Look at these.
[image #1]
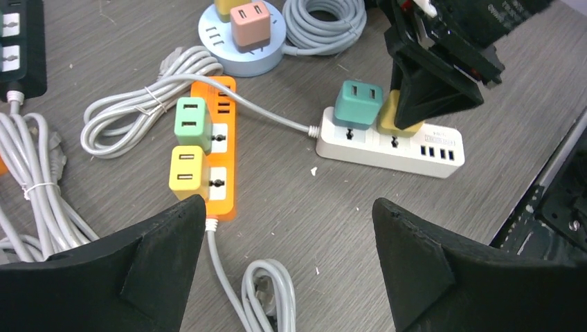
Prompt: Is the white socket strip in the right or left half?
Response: right

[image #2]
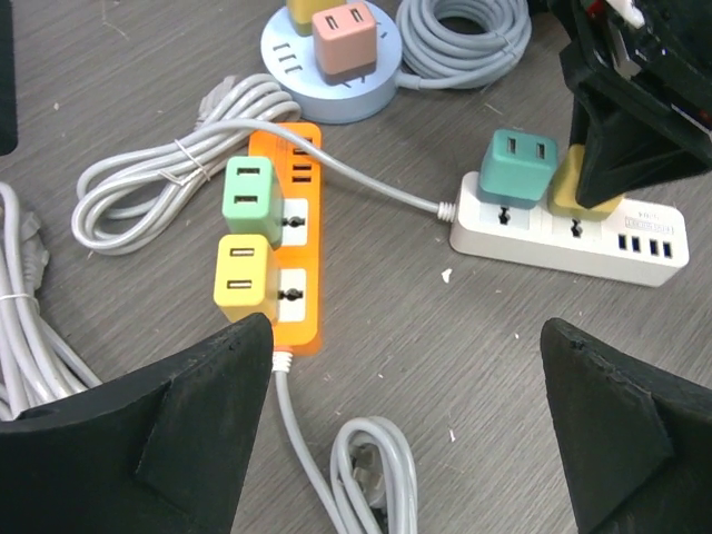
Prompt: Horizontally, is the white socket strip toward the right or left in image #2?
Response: right

